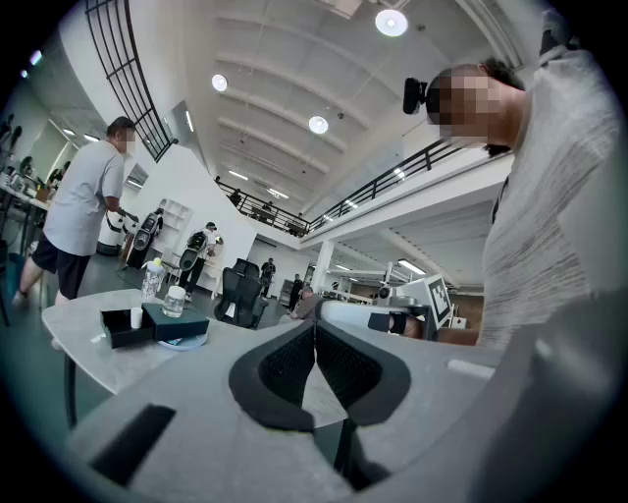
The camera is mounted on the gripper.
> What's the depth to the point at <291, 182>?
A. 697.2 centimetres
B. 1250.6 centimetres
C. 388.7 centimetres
A. 697.2 centimetres
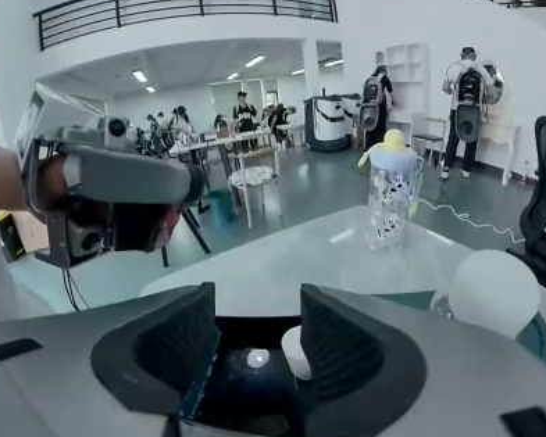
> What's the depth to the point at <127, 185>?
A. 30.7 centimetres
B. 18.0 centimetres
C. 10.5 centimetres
C. 10.5 centimetres
